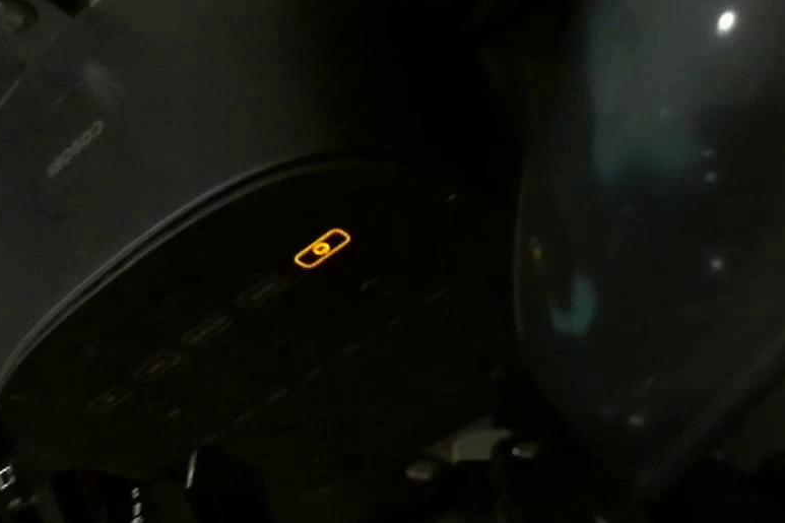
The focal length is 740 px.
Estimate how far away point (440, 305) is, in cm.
33.9
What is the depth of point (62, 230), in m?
0.294
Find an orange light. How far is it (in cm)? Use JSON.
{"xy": [321, 249], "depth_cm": 28.5}
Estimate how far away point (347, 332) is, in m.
0.339
